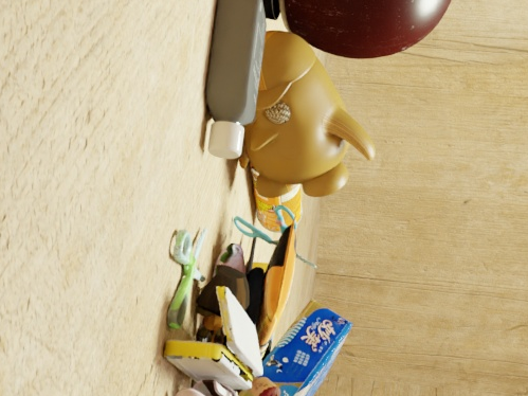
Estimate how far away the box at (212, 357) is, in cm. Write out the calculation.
Opposite edges: (233, 293), (169, 362)
Actual size ~ 10.0 cm
Size in pixels = sqrt((233 - 169)**2 + (362 - 293)**2) = 94 px
Focal length ~ 970 px
Distance = focal length * actual size / size in pixels = 970 * 10.0 / 94 = 103.2 cm
